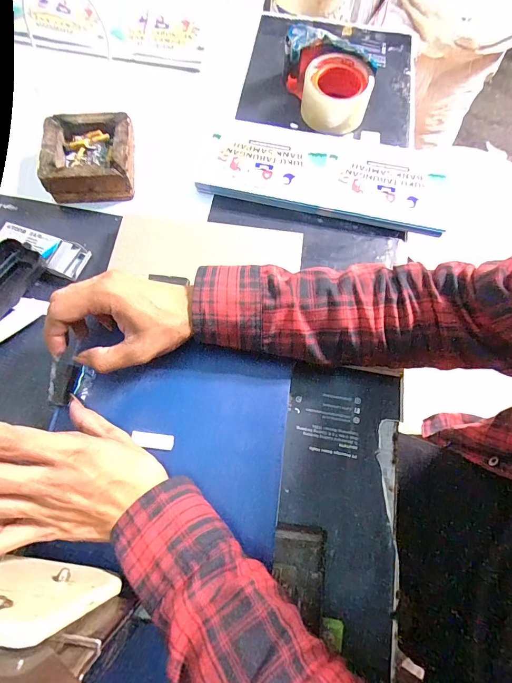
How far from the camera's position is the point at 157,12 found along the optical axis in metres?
0.538

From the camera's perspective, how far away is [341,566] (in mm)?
311

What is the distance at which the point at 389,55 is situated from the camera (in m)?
0.530

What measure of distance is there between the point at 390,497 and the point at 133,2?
763 millimetres

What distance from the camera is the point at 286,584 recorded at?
0.283 meters

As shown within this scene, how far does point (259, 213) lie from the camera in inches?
17.12

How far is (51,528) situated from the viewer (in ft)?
0.786

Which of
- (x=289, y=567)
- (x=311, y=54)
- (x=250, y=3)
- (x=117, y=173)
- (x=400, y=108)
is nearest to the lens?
(x=289, y=567)

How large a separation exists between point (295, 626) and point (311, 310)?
0.221 meters

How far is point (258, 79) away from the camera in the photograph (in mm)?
510

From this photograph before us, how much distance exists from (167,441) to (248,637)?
157mm

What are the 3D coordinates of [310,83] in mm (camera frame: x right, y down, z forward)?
(69, -326, 445)

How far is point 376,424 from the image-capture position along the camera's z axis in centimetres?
35.1

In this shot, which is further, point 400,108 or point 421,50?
point 421,50

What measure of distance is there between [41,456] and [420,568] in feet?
1.285

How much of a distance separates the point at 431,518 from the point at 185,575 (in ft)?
0.998

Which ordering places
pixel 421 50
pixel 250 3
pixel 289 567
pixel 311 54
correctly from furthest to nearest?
pixel 421 50 > pixel 250 3 > pixel 311 54 > pixel 289 567

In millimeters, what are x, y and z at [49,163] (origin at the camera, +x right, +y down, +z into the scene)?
(-232, -200, 397)

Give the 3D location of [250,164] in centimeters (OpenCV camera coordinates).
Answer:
(-0.7, -22.1, 43.9)

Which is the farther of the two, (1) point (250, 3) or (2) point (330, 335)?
(1) point (250, 3)

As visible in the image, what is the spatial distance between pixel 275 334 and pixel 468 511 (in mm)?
296

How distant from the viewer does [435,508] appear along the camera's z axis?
0.400 metres
